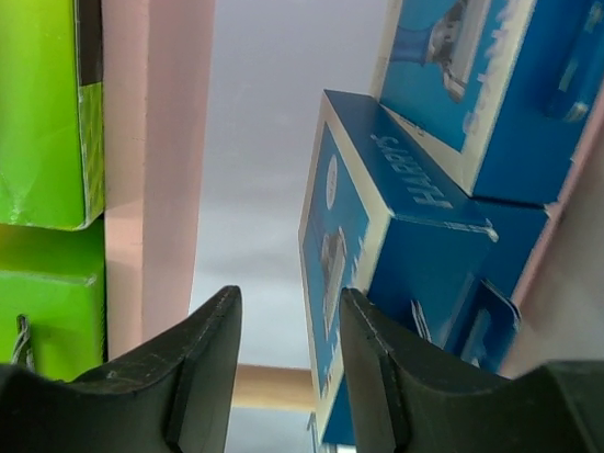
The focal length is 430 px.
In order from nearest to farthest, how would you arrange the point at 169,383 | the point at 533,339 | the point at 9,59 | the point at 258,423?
1. the point at 169,383
2. the point at 9,59
3. the point at 533,339
4. the point at 258,423

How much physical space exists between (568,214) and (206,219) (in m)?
0.379

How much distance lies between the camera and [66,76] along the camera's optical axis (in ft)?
0.419

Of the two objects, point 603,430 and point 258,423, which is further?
point 258,423

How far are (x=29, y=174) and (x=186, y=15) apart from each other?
0.354 feet

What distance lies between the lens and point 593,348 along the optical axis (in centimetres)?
16.7

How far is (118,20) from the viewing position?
0.138 metres

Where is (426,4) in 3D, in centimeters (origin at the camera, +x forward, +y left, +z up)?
(22.0, -6.3, 11.2)

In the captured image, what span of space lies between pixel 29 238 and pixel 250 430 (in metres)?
0.592

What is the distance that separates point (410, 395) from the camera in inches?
2.40

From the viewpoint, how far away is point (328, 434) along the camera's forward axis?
17.3 cm

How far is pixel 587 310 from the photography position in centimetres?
17.3

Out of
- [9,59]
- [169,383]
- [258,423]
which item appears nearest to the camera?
[169,383]

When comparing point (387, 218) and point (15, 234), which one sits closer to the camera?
point (387, 218)

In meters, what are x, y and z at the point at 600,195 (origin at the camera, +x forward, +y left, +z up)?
(0.174, -0.120, 0.012)

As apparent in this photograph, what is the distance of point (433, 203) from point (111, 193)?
0.382 feet

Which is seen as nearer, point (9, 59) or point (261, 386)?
point (9, 59)

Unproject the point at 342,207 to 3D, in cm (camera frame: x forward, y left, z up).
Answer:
(19.1, -1.8, 0.8)

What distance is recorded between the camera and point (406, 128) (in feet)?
0.737

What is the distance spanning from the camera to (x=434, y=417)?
5.1 centimetres

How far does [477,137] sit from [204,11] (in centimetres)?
17.8

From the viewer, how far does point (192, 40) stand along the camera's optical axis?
0.722ft

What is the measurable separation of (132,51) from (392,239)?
105 millimetres
